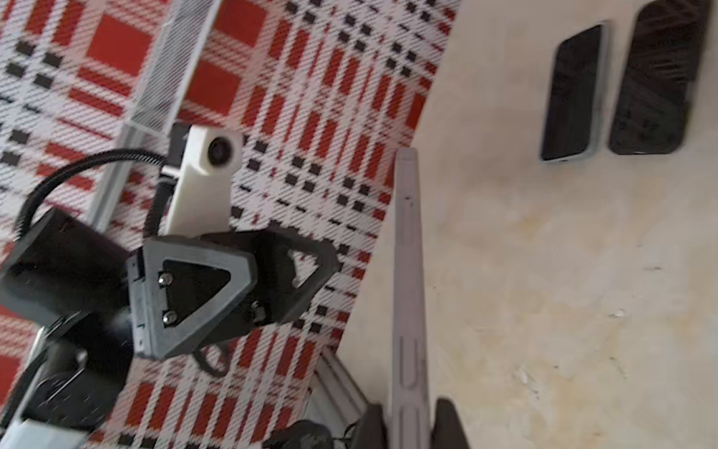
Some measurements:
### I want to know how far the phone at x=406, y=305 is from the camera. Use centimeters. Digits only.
10.8

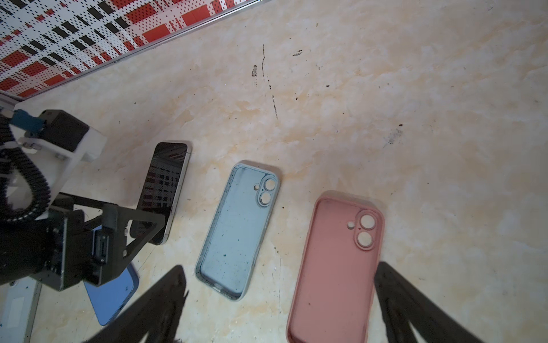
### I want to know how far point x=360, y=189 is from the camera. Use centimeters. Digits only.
22.3

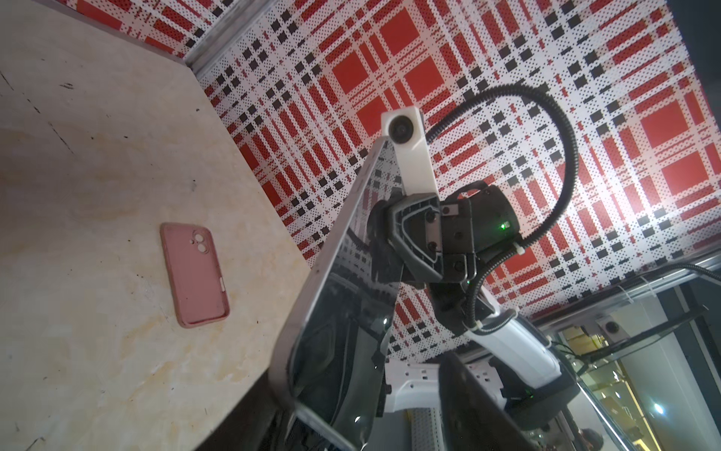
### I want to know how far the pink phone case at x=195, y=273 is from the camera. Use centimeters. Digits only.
38.8

